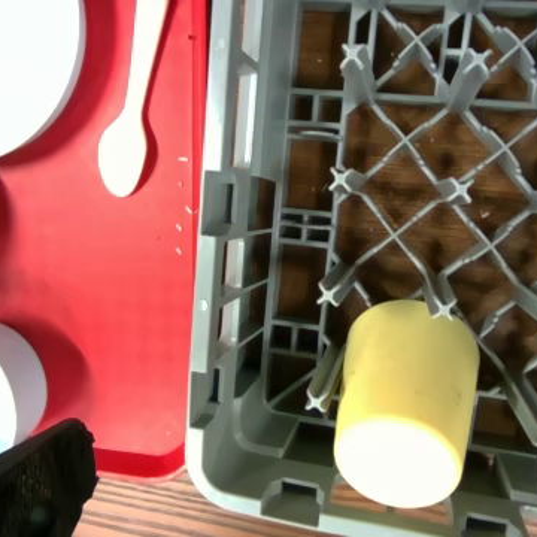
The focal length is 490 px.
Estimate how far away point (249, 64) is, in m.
0.23
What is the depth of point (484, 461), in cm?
29.3
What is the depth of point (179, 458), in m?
0.34
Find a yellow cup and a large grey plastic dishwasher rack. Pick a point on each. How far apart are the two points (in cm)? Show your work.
Yellow cup: at (410, 370), depth ≈ 21.9 cm
Large grey plastic dishwasher rack: at (264, 475), depth ≈ 25.6 cm
Gap across the image ≈ 9.4 cm
Depth gap = 25.6 - 21.9 = 3.7 cm
Distance = √(gap across the image² + depth gap²) = √(9.4² + 3.7²) = 10.1 cm
